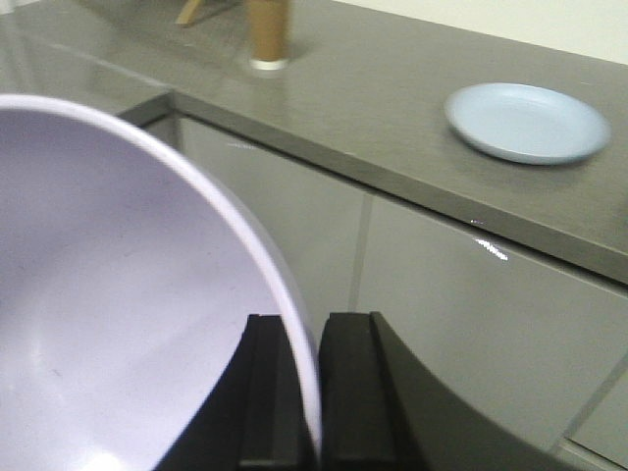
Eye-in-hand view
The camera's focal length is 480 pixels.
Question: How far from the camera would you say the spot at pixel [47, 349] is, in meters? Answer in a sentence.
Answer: Seen from the camera, the spot at pixel [47, 349] lies at a depth of 0.169 meters.

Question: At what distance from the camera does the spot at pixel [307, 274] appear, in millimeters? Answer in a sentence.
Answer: The estimated depth of the spot at pixel [307, 274] from the camera is 942 millimeters.

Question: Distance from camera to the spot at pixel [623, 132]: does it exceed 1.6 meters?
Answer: no

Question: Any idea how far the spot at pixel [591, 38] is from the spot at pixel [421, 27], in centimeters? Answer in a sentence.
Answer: The Euclidean distance from the spot at pixel [591, 38] to the spot at pixel [421, 27] measures 35.5 centimeters.

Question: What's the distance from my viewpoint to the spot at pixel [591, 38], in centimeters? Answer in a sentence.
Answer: Along the camera's viewing axis, the spot at pixel [591, 38] is 101.8 centimeters out.

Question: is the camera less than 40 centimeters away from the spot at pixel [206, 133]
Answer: no

